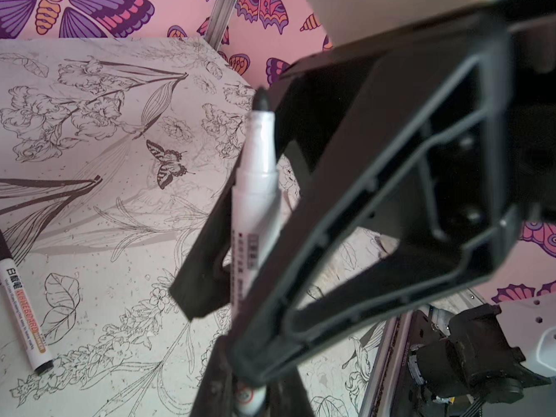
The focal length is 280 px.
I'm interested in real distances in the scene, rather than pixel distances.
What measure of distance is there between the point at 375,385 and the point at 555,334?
0.202 metres

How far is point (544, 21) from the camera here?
0.215ft

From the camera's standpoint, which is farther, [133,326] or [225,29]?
[225,29]

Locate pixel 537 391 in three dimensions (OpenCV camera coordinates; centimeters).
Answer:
(47.2, 31.2, 58.9)

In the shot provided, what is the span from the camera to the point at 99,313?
0.272m

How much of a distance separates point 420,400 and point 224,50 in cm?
82.1

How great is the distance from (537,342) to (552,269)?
38.5cm

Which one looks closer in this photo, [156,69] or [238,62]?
[156,69]

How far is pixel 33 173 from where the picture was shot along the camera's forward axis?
304 mm

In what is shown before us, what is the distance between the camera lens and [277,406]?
2.59 inches

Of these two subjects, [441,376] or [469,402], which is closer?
[441,376]

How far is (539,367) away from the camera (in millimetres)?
332

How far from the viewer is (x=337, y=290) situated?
0.270ft

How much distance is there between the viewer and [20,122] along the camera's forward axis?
1.070 feet

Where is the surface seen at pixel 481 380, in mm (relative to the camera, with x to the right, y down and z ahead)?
(236, 187, 369)

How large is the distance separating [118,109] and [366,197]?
1.566 ft

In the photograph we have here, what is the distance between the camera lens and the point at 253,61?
732 mm

